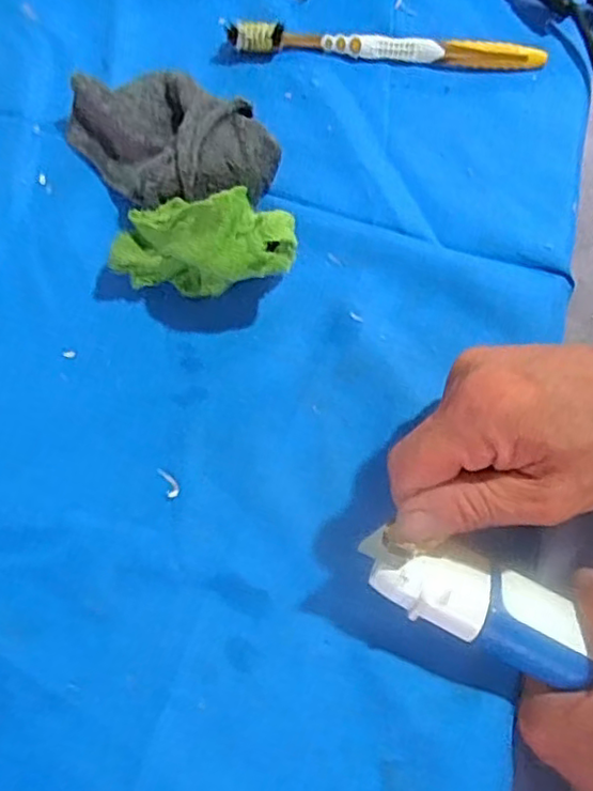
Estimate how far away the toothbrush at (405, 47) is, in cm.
39.9
